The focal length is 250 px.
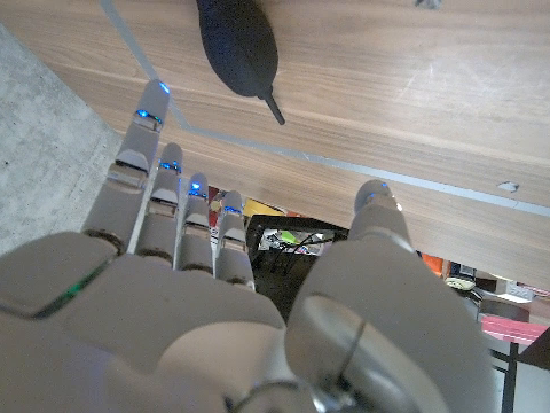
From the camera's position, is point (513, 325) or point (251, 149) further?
point (513, 325)

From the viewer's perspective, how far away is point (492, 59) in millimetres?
183

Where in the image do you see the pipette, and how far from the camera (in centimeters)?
(236, 43), 17.7 centimeters

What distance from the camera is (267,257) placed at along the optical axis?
35.10 inches

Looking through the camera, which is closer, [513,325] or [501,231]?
[501,231]

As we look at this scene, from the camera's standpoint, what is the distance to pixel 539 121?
0.213 metres

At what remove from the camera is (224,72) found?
0.194 meters

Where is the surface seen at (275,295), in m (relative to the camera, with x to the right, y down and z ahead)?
(-0.002, 0.260, 0.799)

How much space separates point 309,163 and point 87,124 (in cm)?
42.5

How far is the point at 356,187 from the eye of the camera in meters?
0.401

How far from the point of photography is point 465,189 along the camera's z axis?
0.319 metres

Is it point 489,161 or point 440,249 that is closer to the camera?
point 489,161

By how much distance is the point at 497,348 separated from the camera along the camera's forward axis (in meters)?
1.749

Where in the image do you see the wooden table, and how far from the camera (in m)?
(438,103), 0.227 m

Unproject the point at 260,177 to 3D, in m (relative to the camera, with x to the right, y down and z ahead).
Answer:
(-0.030, -0.051, 0.481)

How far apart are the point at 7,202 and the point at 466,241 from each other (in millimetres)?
732

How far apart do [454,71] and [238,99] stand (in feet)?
0.656

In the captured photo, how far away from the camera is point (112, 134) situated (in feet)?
1.690

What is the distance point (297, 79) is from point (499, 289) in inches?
34.13
